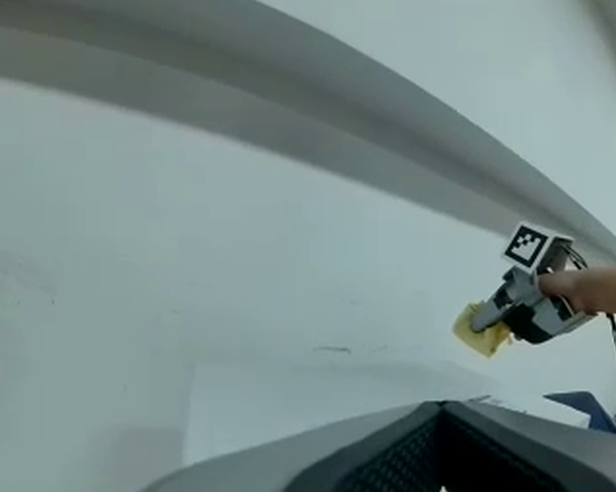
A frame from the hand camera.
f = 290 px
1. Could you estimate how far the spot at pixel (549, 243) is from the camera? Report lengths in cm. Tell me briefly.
29.5 cm from the camera.
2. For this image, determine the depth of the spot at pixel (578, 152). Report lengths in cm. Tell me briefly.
The depth is 73.0 cm.
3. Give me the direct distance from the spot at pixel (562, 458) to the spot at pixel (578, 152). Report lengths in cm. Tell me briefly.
Estimated: 119.4 cm.
